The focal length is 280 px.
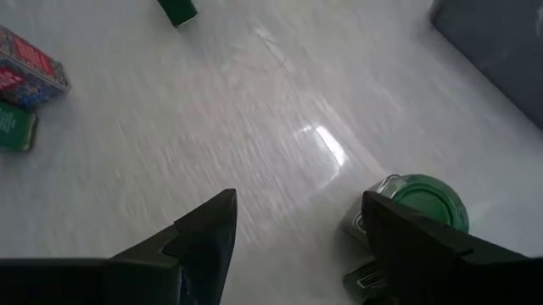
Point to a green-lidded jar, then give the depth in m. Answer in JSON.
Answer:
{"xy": [422, 199], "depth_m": 0.135}

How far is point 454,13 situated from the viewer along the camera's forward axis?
0.244m

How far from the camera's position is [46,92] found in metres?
0.286

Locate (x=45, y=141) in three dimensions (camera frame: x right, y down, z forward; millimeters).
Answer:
(-244, -13, 288)

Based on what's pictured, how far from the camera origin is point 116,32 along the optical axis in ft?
1.045

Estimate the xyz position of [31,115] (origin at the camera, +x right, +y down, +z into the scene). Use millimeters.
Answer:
(-255, -41, 285)

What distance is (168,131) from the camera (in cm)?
27.8

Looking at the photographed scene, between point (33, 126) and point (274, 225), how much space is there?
11.04 inches

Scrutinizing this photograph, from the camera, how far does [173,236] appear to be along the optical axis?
0.220 ft

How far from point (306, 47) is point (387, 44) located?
0.083 meters

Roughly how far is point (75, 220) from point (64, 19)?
0.813 ft

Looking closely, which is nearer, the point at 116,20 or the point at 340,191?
the point at 340,191

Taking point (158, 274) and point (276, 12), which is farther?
point (276, 12)

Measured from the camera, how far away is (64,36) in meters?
0.324

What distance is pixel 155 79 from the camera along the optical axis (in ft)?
0.972

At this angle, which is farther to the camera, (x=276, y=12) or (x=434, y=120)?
(x=276, y=12)

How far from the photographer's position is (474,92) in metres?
0.259

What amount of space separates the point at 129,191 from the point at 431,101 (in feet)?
0.997
